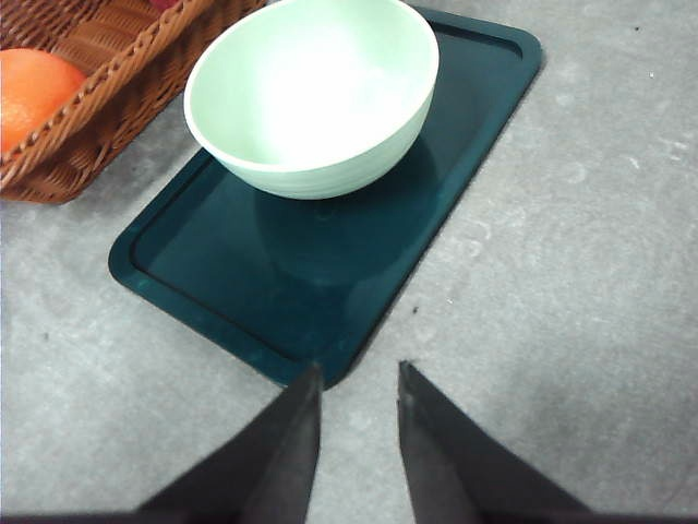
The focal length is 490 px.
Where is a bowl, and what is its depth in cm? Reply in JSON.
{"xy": [309, 97], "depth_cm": 30.8}
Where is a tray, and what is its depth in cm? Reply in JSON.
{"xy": [289, 283], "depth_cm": 26.2}
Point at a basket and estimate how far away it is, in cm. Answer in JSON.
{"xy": [136, 54], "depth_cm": 28.6}
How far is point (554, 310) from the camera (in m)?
0.236
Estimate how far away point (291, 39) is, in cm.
29.6
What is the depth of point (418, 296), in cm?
25.1
